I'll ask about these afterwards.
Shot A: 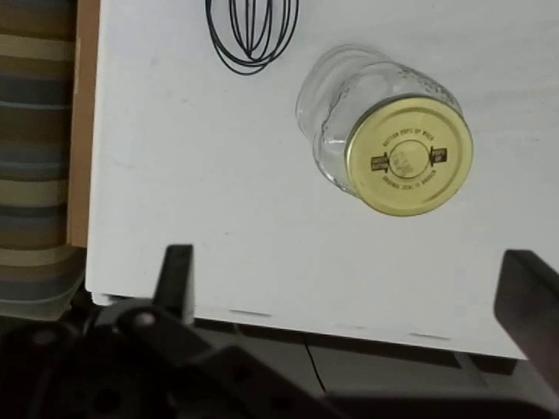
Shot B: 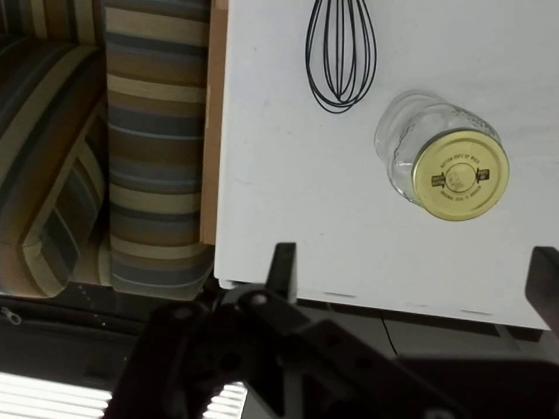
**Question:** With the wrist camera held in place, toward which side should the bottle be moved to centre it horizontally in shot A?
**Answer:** Left.

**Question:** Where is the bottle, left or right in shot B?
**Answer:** Right.

